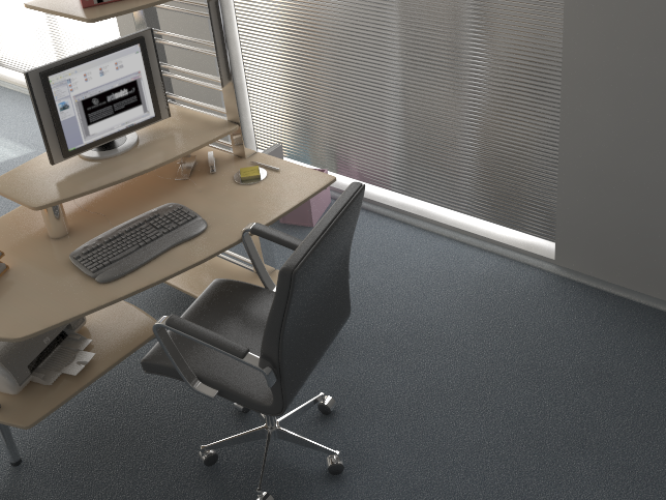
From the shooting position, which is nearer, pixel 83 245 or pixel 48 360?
pixel 83 245

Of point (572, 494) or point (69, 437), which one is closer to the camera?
point (572, 494)

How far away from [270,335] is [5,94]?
4.49 metres

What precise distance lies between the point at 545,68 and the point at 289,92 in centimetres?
150

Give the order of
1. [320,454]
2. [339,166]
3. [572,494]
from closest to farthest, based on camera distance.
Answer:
[572,494] < [320,454] < [339,166]

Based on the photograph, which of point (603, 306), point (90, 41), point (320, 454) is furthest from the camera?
point (90, 41)

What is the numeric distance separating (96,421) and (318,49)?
2.04 metres

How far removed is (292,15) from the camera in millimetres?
4427

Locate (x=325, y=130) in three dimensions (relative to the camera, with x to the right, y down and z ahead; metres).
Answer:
(-0.04, -0.61, 4.69)

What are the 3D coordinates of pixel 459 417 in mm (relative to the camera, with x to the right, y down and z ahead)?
(463, 613, 3427)

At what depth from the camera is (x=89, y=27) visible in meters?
5.57

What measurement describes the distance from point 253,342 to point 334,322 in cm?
28

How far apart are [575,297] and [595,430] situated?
76 cm

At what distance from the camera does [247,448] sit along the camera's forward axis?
3.39m

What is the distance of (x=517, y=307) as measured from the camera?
391cm

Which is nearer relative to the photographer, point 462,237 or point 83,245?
point 83,245

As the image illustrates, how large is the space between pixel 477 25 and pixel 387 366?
145 cm

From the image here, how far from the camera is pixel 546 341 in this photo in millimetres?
3726

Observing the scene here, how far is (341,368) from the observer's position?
146 inches

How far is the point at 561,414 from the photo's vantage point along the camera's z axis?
3395 millimetres

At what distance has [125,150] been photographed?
3489 millimetres

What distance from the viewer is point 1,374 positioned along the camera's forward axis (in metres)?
3.26

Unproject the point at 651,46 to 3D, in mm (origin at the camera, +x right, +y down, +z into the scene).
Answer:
(1129, -726, 3287)
